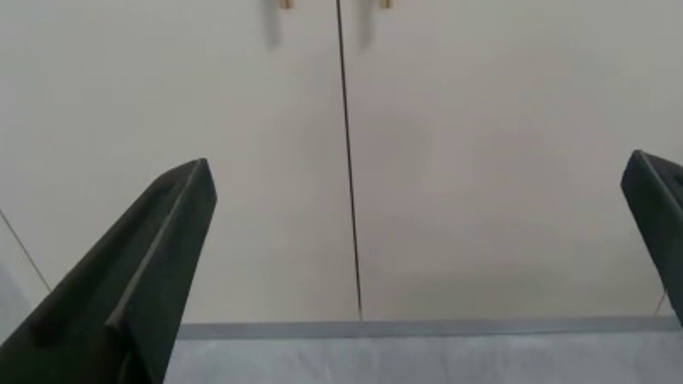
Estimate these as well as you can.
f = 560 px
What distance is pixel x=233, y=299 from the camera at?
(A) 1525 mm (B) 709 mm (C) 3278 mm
B
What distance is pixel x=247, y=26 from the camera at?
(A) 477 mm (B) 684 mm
A
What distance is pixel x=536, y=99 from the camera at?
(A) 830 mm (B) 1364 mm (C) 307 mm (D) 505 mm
D
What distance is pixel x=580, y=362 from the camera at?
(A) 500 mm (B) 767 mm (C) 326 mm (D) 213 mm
B
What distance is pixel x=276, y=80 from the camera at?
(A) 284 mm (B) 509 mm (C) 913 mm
B
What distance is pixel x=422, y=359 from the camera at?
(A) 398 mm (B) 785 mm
B
